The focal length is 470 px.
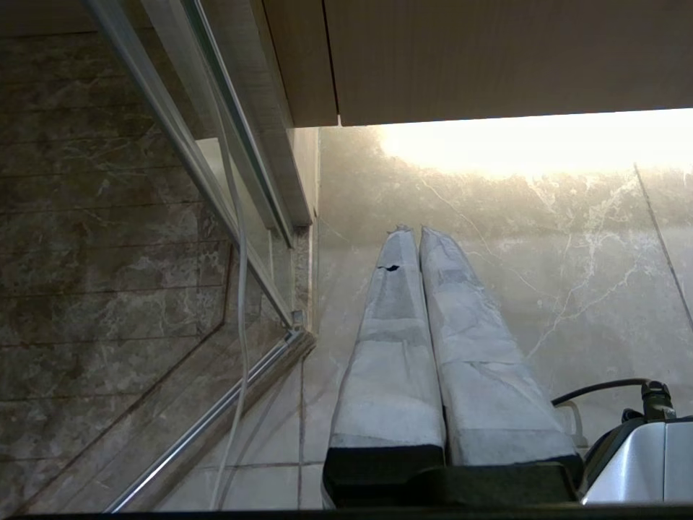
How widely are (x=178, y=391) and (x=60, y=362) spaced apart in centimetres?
15.4

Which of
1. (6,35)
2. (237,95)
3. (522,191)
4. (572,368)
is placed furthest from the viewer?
(6,35)

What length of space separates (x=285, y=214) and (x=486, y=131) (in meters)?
0.407

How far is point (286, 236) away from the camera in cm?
63.7

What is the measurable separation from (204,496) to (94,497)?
0.381 ft

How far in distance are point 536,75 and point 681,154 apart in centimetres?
44.9

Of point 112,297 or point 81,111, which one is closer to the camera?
point 112,297

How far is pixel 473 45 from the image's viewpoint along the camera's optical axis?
0.479m

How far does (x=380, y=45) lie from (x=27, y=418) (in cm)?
58.1

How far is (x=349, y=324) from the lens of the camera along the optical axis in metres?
0.652

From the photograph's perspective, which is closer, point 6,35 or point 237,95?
point 237,95

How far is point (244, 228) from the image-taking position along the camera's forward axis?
1.257 ft

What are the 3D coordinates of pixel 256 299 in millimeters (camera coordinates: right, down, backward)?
(-121, 52, -624)

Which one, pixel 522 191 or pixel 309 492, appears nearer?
pixel 309 492

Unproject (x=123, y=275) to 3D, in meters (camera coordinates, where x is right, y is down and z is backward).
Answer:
(-0.306, 0.021, -0.654)

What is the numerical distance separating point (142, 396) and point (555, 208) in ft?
2.126

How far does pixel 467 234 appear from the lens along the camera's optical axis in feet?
2.359

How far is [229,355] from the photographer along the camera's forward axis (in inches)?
23.57

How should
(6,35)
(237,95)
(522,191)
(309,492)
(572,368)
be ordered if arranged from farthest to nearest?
(6,35) → (522,191) → (572,368) → (309,492) → (237,95)

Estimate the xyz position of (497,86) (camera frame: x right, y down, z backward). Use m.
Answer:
(0.169, -0.196, -0.526)

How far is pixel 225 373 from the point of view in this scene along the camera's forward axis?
1.923 feet

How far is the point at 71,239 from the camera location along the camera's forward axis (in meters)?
0.684

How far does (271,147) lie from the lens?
0.529 meters
